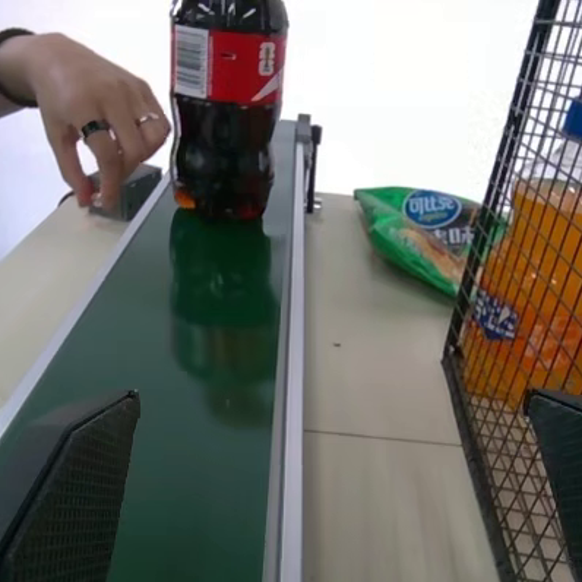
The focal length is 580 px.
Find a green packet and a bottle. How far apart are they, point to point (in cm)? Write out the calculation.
Green packet: pixel (427, 233), depth ≈ 47.1 cm
Bottle: pixel (230, 107), depth ≈ 29.8 cm
Gap across the image ≈ 14.9 cm
Depth gap = 47.1 − 29.8 = 17.3 cm
Distance = √(gap across the image² + depth gap²) = √(14.9² + 17.3²) = 22.8 cm
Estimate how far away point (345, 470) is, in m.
0.269
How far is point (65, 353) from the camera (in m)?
0.207
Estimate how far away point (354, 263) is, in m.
0.457
